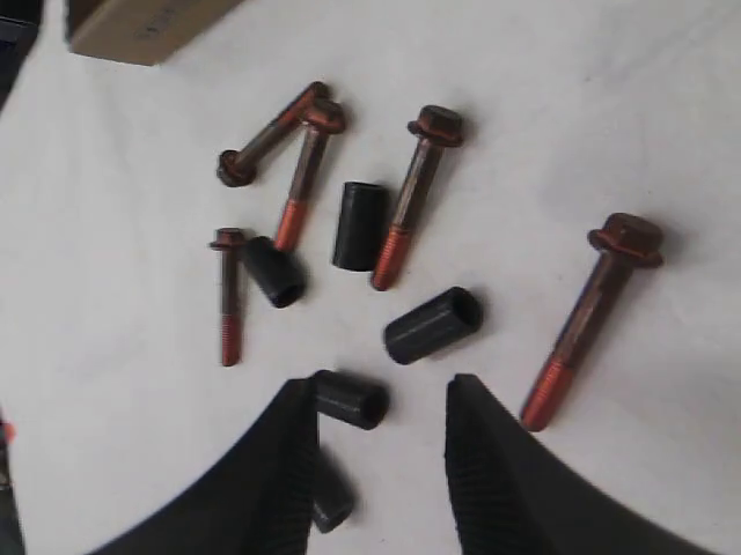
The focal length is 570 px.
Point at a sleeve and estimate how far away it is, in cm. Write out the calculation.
Pixel: (350, 399)
Opposite edges: (316, 387), (388, 410)
Apparent size = √((388 - 316)² + (410 - 387)²) = 76 px
Physical size ≈ 3.4 cm
Distance from the camera = focal length × physical size / apparent size = 570 × 3.4 / 76 = 25.5 cm
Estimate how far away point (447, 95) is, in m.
0.223
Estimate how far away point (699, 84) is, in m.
0.162
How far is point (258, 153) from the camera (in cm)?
28.5
